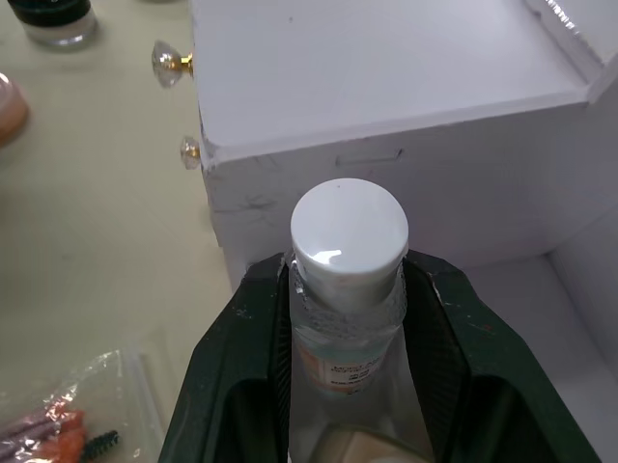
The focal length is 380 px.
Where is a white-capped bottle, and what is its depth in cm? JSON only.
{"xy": [349, 222], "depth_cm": 7.0}
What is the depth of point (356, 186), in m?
0.076
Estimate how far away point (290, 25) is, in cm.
12.4
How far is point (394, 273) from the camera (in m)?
0.070
